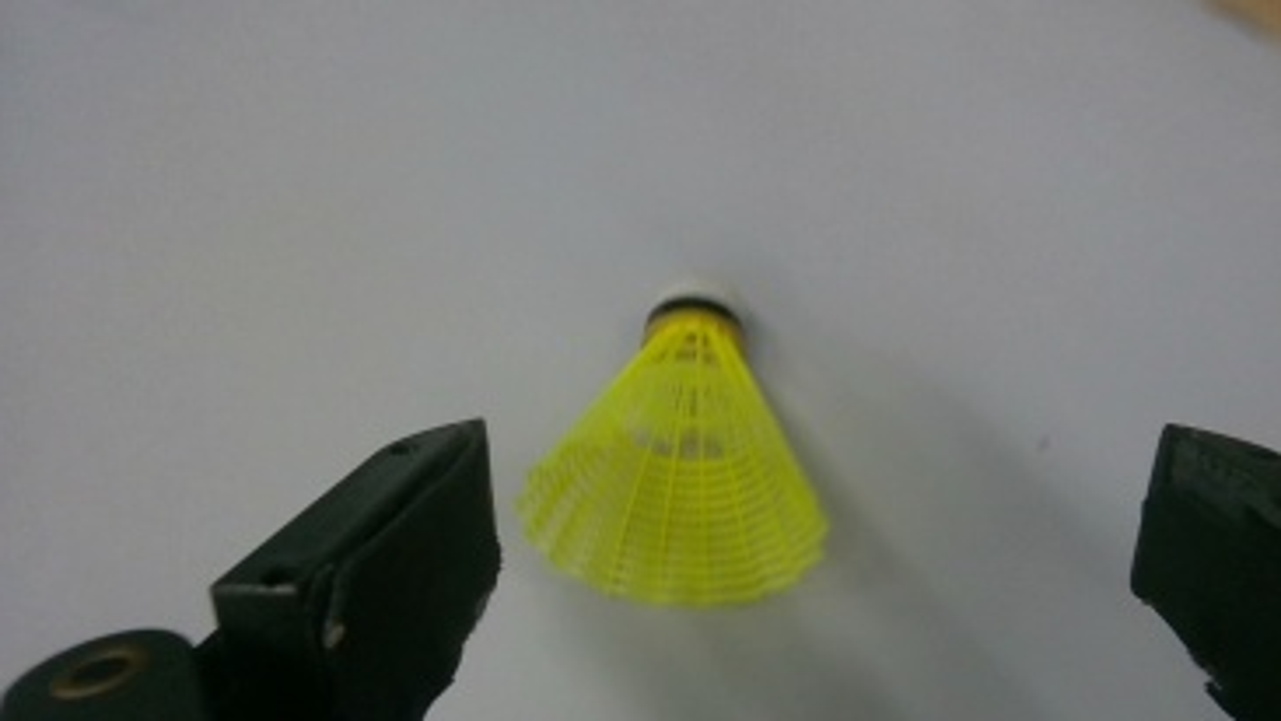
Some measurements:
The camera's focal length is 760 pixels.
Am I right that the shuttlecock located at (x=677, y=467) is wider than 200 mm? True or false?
false
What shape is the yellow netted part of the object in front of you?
A flared cone
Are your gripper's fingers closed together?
No, they are spread apart.
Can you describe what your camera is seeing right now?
A yellow shuttlecock with a dark band and a white tip lies on a plain pale surface, with the two dark fingers of my gripper on either side of it.
